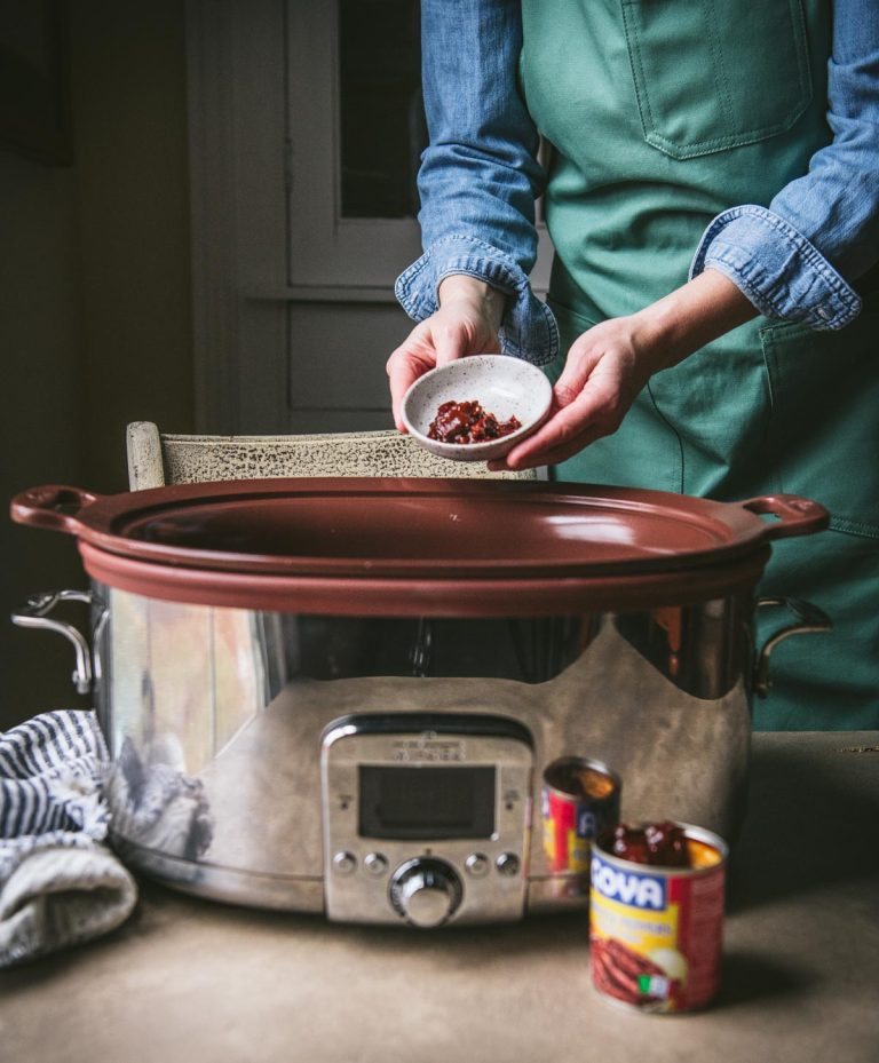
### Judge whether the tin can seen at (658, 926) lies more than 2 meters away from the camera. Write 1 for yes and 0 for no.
0

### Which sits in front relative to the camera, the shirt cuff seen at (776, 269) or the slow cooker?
The slow cooker is nearer.

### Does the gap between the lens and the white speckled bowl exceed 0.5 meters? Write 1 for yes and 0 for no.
1

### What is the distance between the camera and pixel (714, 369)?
About 1.41 meters from the camera.

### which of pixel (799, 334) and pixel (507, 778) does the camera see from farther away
Pixel (799, 334) lies farther out.

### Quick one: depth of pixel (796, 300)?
Somewhere near 1.26 meters.

